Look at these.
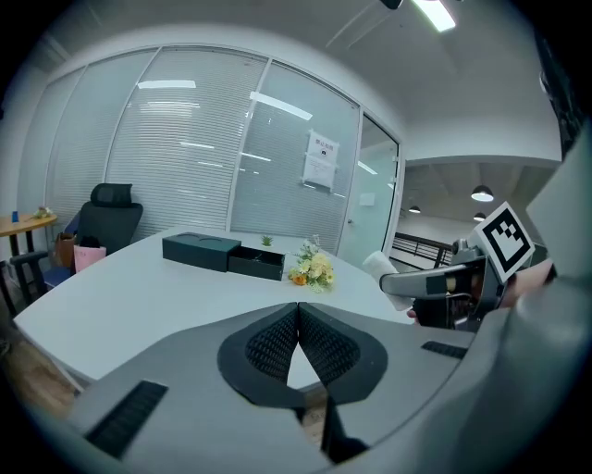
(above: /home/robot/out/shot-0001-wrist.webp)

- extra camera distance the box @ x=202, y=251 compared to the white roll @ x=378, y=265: 21.1 cm.
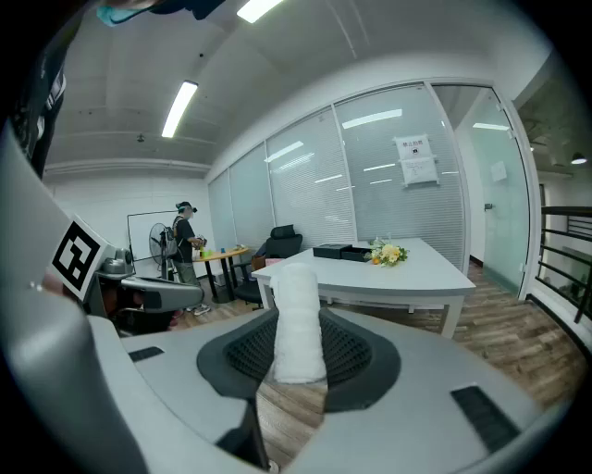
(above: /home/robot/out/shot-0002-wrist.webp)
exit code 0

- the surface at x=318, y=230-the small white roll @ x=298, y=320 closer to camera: The small white roll @ x=298, y=320.
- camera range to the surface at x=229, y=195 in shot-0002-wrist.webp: 265.5 cm.
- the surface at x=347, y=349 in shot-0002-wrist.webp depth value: 6.9 cm.
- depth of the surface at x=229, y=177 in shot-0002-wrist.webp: 258.4 cm.
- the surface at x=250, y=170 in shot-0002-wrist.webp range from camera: 220.8 cm.
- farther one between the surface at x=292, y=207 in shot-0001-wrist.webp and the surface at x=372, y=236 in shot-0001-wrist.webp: The surface at x=372, y=236 in shot-0001-wrist.webp.
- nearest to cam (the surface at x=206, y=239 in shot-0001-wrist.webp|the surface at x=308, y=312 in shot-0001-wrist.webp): The surface at x=308, y=312 in shot-0001-wrist.webp.
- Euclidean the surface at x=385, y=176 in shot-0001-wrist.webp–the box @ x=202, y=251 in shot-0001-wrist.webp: 232.6 cm.
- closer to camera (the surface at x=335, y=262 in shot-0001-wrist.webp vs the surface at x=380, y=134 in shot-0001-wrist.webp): The surface at x=335, y=262 in shot-0001-wrist.webp.
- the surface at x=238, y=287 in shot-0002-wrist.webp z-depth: 138.7 cm.
